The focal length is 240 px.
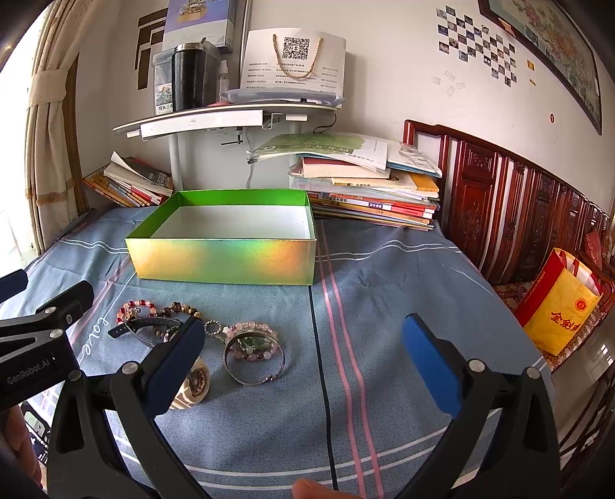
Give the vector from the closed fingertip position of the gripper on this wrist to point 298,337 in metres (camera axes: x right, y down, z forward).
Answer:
(-0.007, 0.061, 0.120)

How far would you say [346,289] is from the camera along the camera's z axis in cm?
30.5

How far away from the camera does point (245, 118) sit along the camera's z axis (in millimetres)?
338

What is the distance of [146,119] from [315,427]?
53.4cm

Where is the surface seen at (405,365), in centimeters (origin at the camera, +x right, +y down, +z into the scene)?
(10.8, 12.4, 21.4)

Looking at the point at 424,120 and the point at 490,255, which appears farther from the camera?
the point at 490,255

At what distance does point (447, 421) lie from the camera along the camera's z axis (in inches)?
5.88

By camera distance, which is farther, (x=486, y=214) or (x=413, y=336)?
(x=486, y=214)

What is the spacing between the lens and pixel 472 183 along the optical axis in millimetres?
653

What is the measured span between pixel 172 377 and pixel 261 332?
172 mm

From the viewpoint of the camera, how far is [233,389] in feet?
0.62

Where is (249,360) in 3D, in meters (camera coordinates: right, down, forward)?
(-0.056, 0.113, 0.219)

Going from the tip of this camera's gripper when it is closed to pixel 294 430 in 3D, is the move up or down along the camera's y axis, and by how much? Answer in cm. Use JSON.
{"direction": "down", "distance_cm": 11.6}

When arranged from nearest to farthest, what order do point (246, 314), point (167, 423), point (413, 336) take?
point (413, 336) < point (167, 423) < point (246, 314)

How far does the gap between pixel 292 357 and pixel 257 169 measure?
577mm

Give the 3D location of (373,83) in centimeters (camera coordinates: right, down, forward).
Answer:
(19.9, -47.8, 53.6)

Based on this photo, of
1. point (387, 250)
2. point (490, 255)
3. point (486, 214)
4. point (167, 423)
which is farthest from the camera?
point (490, 255)

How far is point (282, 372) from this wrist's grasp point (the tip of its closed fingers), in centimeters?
11.9

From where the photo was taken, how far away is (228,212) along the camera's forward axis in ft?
1.51

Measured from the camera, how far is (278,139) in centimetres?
48.7

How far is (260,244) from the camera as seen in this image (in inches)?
11.15

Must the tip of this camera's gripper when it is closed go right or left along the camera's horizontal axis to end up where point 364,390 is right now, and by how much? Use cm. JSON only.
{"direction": "right", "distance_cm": 5.6}

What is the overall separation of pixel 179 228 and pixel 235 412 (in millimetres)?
367

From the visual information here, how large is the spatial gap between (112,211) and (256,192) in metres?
0.47

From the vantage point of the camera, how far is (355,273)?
1.093 ft

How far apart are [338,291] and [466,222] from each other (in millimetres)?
696

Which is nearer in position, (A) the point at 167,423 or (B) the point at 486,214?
(A) the point at 167,423
